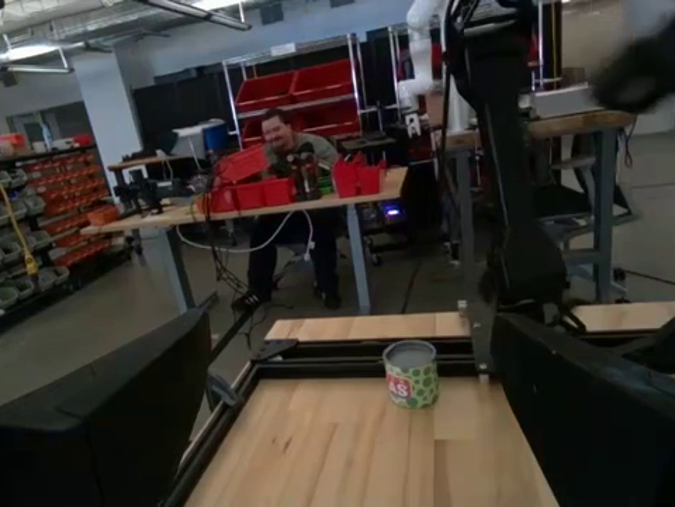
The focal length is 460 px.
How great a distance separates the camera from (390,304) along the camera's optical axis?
2.695 metres

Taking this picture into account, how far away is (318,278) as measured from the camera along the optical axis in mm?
2732

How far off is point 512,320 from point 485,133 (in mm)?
475

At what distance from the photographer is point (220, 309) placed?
3.046 m

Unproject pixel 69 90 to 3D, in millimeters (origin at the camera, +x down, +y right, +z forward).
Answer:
(-1748, -2882, 4765)

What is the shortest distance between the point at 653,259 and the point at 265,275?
232.4cm

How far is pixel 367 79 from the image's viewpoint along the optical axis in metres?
3.595

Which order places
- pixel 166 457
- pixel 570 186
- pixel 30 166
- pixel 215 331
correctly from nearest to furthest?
pixel 166 457 → pixel 570 186 → pixel 215 331 → pixel 30 166

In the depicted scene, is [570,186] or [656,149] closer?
[570,186]

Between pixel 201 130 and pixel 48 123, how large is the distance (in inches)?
89.15

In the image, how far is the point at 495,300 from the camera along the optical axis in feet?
1.847

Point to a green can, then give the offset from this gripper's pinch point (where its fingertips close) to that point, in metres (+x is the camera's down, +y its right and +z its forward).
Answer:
(411, 373), offset (0.120, 0.080, 0.424)

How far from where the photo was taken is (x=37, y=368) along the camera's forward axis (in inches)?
104.35

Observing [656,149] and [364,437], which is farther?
[656,149]

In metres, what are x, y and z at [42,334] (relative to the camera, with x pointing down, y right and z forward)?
(0.574, -2.094, 3.130)

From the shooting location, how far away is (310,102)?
11.922 ft

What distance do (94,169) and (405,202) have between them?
3.155 m

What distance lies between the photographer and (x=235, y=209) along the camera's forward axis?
7.462 feet
